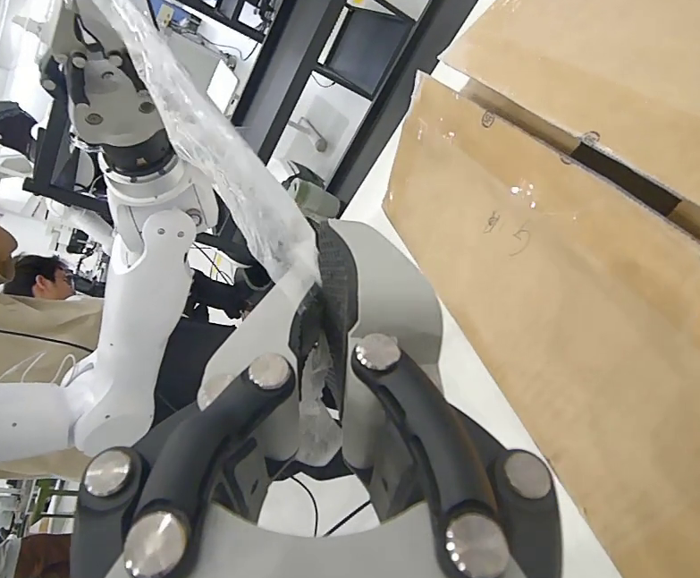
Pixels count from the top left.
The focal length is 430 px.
Q1. I'd like to know which is nearer the camera: point 4,331 or point 293,10.
A) point 4,331
B) point 293,10
A1. A

Q2. Would you say point 470,552 lies more than 130 millimeters from where the camera is?
A) No
B) Yes
A2. A

Q3. Point 678,497 is how far from the camera?
A) 30 millimeters
B) 95 millimeters
C) 169 millimeters
D) 53 millimeters
A3. C

Q4. Point 417,55 and point 4,331: distance?
A) 686 millimeters
B) 1428 millimeters
C) 475 millimeters
D) 989 millimeters
A4. D

